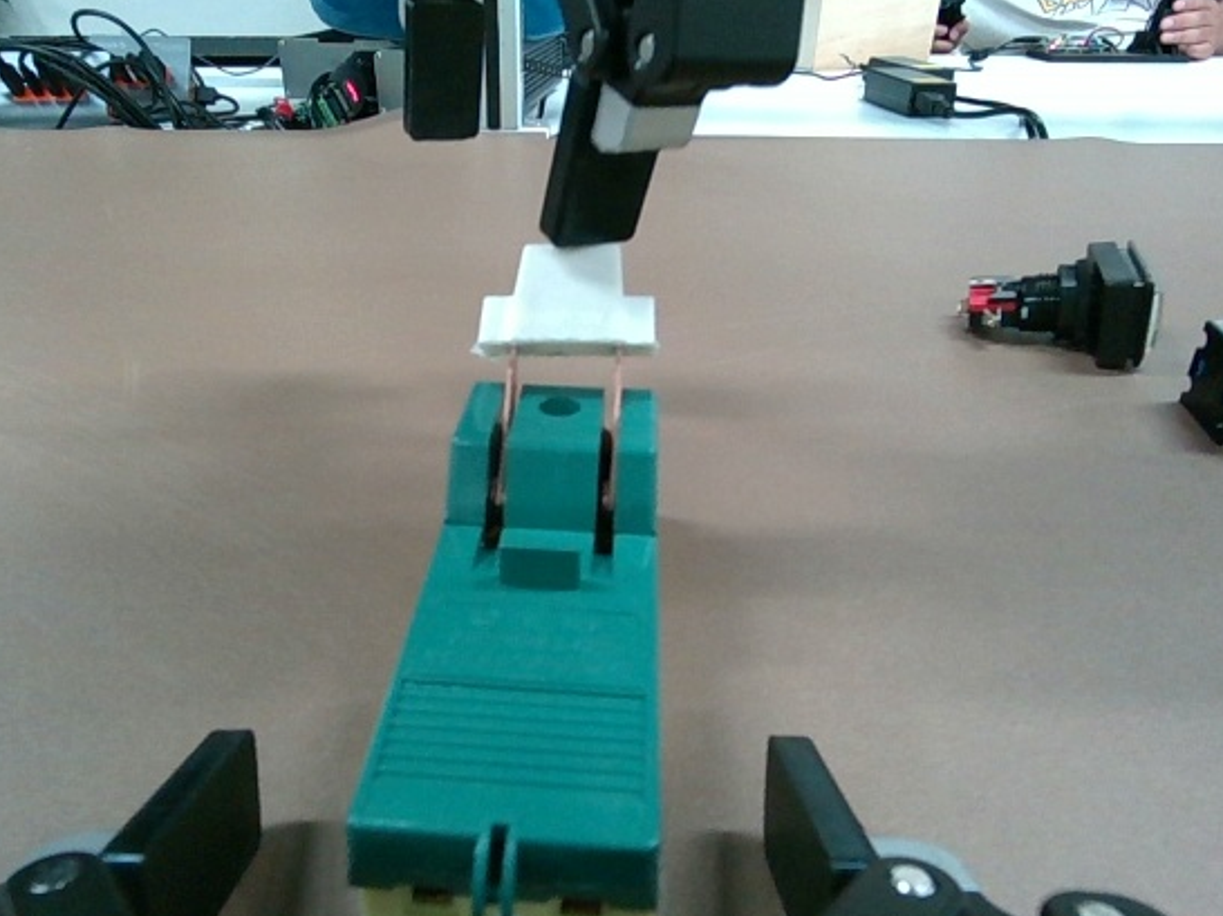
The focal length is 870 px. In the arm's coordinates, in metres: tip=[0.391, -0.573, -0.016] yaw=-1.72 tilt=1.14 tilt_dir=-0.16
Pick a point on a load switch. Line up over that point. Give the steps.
Load switch: pixel (520, 670)
Spot straight below the gripper: (514, 785)
Gap right in the image ≈ 0.002 m
Gap up in the image ≈ -0.008 m (as if seen from straight overhead; perspective puts the point's pixel above the landing spot)
Image right, in the arm's axes = (cos(yaw), sin(yaw)) = (cos(-1.72), sin(-1.72)) = (-0.149, -0.989)
Image up, in the arm's axes = (-sin(yaw), cos(yaw)) = (0.989, -0.149)
Move = gap right * image right + gap up * image up = 0.002 * (-0.149, -0.989) + (-0.008) * (0.989, -0.149) = (-0.008, -0.001) m
New position = tip + move = (0.391, -0.573) + (-0.008, -0.001) = (0.383, -0.574) m
Distance to move = sqrt((-0.008)^2 + (-0.001)^2) = 0.008 m
Already lined up (within 0.02 m)? 0.008 < 0.02, so yes
